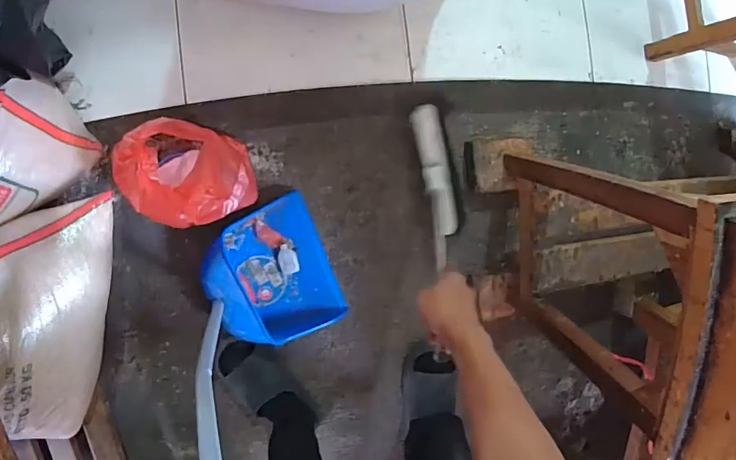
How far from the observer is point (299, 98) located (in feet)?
2.86

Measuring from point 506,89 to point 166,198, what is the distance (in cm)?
66.5

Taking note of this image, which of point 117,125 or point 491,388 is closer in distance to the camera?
point 491,388

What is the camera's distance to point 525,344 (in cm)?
105.5

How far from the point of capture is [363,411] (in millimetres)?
1042

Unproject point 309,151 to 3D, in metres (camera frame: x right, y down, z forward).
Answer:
(-0.107, -0.146, 0.910)

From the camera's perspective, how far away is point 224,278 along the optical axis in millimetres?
842

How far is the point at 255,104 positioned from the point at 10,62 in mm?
485

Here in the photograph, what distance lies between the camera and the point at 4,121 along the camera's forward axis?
53.0 cm

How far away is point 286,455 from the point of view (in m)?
0.80

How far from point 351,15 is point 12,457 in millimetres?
824

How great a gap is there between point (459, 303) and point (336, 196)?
441 mm

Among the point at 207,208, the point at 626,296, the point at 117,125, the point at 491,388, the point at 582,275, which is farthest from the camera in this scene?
the point at 626,296

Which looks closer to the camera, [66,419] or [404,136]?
[66,419]

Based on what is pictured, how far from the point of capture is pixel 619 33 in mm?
930

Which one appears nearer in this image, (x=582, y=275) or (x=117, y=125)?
(x=117, y=125)

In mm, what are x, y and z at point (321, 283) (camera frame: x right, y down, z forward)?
(-89, 104, 955)

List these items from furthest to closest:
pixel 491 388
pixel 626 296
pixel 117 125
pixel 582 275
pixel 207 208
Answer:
pixel 626 296
pixel 582 275
pixel 117 125
pixel 207 208
pixel 491 388

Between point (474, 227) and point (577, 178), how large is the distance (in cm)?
32.5

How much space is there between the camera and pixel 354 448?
105.7 cm

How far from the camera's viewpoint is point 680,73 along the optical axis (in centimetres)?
97.9

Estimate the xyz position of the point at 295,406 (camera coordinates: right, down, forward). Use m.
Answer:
(-0.132, 0.331, 0.890)

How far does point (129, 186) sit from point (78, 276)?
156mm
